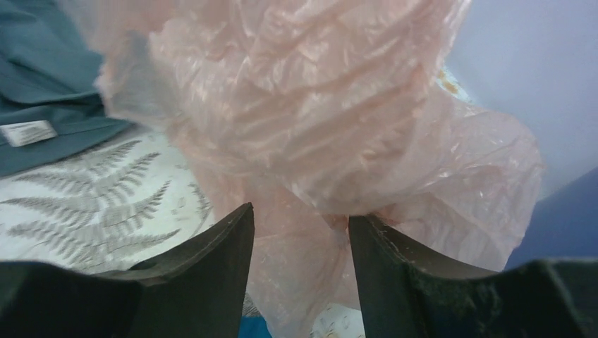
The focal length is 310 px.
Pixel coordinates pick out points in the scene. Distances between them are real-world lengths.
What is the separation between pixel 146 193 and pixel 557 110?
514mm

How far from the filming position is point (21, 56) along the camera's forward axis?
0.243 meters

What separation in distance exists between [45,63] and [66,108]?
50 millimetres

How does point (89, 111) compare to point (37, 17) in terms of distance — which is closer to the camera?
point (89, 111)

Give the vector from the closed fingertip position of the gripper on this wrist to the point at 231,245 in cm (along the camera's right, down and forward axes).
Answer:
(-2.3, 0.6, -4.8)

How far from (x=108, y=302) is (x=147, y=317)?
0.012m

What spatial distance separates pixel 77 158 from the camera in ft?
0.752

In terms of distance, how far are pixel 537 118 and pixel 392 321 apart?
0.495 meters

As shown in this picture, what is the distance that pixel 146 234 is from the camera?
0.216 metres

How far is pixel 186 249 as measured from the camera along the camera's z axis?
0.291 ft

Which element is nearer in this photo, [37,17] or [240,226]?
[240,226]

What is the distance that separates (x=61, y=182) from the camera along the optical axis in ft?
0.708

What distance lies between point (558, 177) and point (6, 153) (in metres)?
0.597

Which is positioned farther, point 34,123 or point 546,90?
point 546,90

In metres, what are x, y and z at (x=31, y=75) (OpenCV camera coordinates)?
(-0.213, -0.076, 0.238)

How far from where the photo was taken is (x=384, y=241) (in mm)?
94

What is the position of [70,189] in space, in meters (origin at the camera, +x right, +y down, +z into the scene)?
(-0.165, 0.012, 0.215)

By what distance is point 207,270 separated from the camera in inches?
3.07

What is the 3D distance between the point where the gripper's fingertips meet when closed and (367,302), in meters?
0.058

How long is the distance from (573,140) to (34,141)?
0.583 m

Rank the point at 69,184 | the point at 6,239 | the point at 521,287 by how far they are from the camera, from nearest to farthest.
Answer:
1. the point at 521,287
2. the point at 6,239
3. the point at 69,184

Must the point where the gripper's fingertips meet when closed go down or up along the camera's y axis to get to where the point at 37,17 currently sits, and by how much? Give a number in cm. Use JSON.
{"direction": "up", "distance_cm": 15.6}

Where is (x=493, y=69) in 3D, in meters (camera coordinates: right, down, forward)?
(0.307, -0.166, 0.484)

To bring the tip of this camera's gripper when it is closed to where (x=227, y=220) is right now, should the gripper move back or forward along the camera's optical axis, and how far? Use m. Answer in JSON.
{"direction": "back", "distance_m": 0.031}

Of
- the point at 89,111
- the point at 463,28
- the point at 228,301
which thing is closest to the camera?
the point at 228,301

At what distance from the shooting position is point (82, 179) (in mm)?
222

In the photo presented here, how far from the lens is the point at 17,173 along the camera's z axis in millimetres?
210
